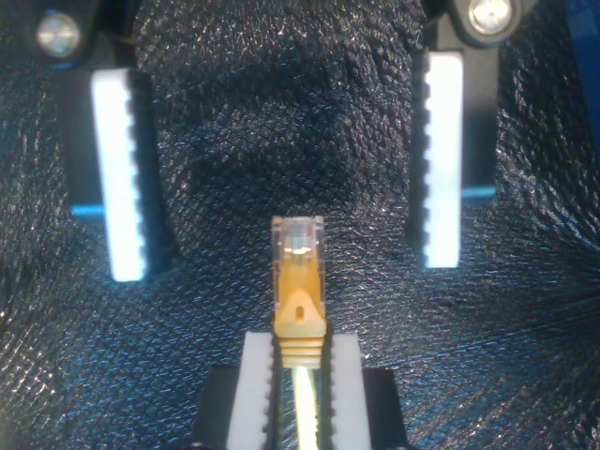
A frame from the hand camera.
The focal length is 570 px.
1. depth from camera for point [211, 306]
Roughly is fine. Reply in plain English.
From where the picture was taken, point [211, 306] is about 45cm away.
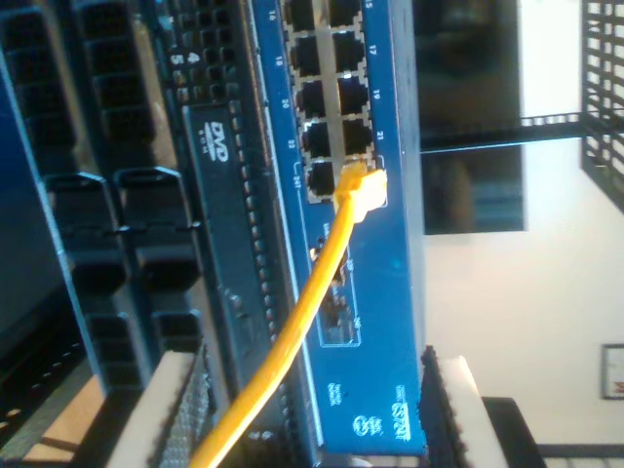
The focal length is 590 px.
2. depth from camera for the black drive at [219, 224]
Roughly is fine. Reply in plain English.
From where the picture was taken, the black drive at [219, 224] is about 21cm away.
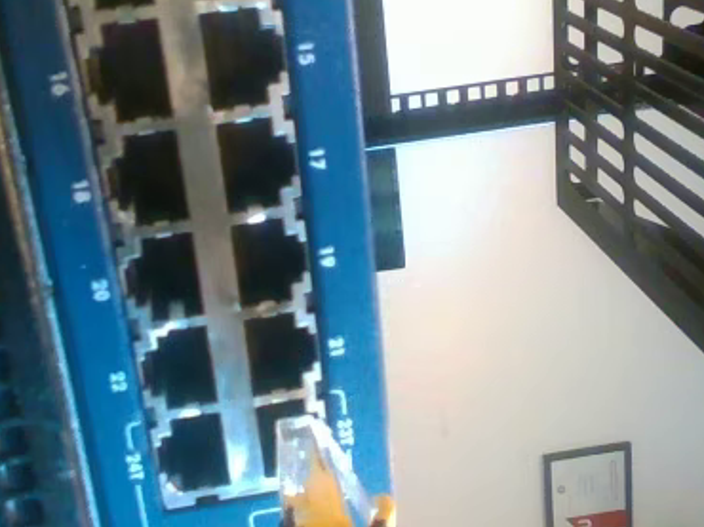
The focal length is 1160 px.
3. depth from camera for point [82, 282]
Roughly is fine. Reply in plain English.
From where the picture was taken, point [82, 282] is about 15cm away.
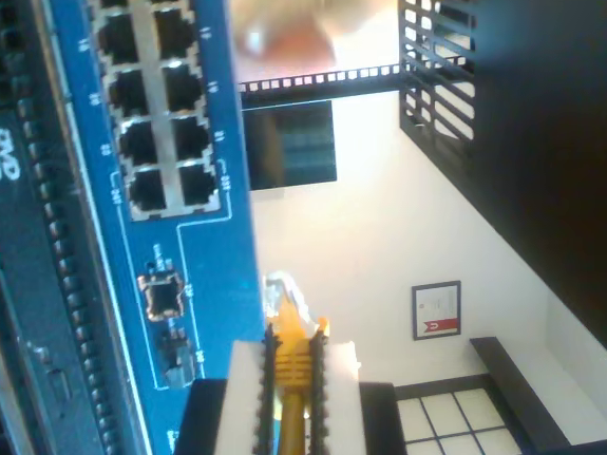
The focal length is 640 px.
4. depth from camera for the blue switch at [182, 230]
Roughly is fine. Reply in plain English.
From where the picture was taken, the blue switch at [182, 230] is about 19cm away.
